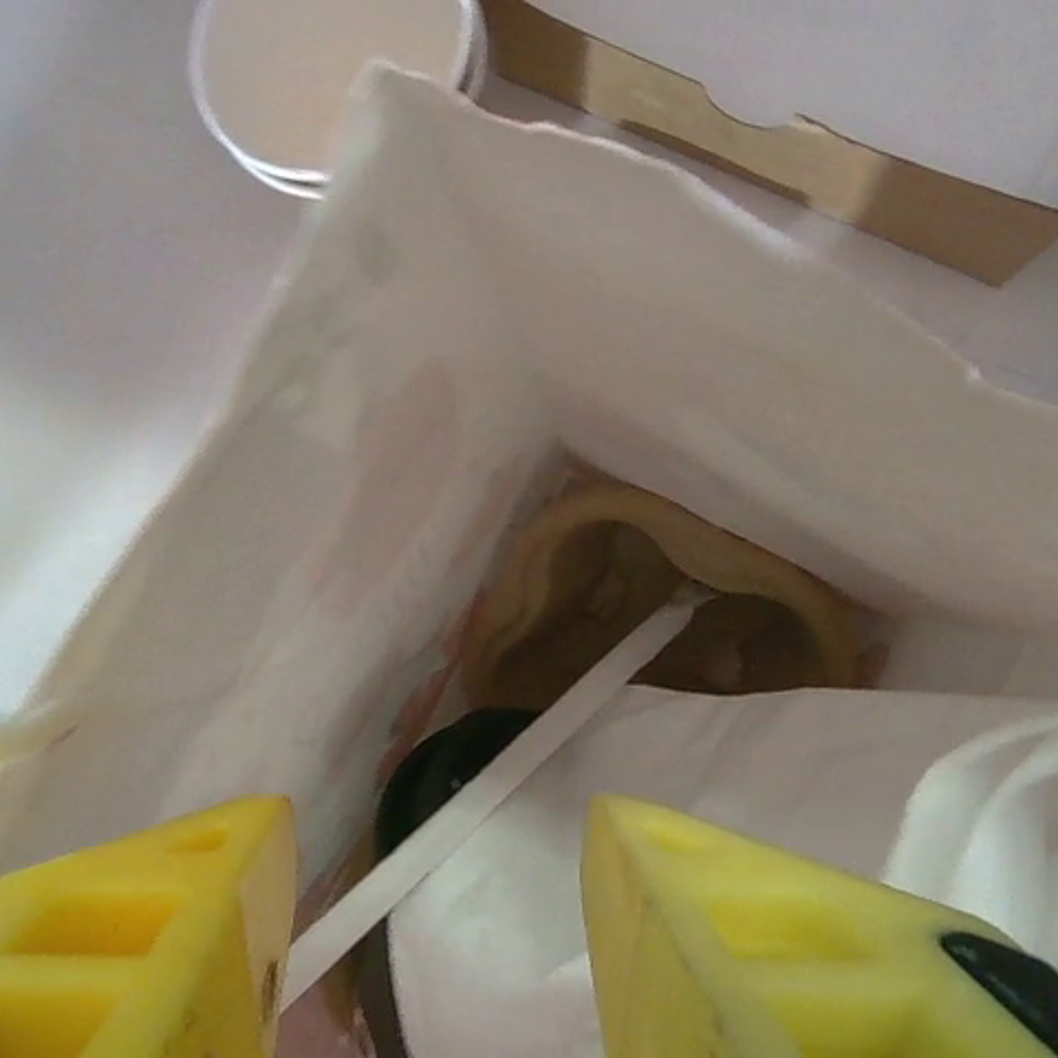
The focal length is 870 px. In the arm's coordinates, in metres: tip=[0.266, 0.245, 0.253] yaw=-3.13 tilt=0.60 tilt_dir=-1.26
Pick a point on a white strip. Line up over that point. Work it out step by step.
White strip: at (494, 781)
Where the gripper would land: (539, 708)
Error right in the image ≈ -0.010 m
Error up in the image ≈ -0.017 m
Image right, in the arm's axes = (cos(yaw), sin(yaw)) = (cos(-3.13), sin(-3.13)) = (-1.000, -0.012)
Image up, in the arm's axes = (-sin(yaw), cos(yaw)) = (0.012, -1.000)
Move = error right * image right + error up * image up = -0.010 * (-1.000, -0.012) + (-0.017) * (0.012, -1.000) = (0.010, 0.017) m
Goal = tip + move = (0.266, 0.245) + (0.010, 0.017) = (0.276, 0.262) m
Length of the move = sqrt(0.010^2 + 0.017^2) = 0.01972 m
Lined up already (within 0.02 m)? 0.01972 < 0.02, so yes
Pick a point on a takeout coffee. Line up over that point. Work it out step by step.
Takeout coffee: at (437, 776)
Where the gripper would land: (539, 708)
Error right in the image ≈ -0.026 m
Error up in the image ≈ -0.018 m
Image right, in the arm's axes = (cos(yaw), sin(yaw)) = (cos(-3.13), sin(-3.13)) = (-1.000, -0.012)
Image up, in the arm's axes = (-sin(yaw), cos(yaw)) = (0.012, -1.000)
Move = error right * image right + error up * image up = -0.026 * (-1.000, -0.012) + (-0.018) * (0.012, -1.000) = (0.026, 0.018) m
Goal = tip + move = (0.266, 0.245) + (0.026, 0.018) = (0.292, 0.263) m
Length of the move = sqrt(0.026^2 + 0.018^2) = 0.032 m
Lined up already (within 0.02 m)? 0.032 >= 0.02, so no
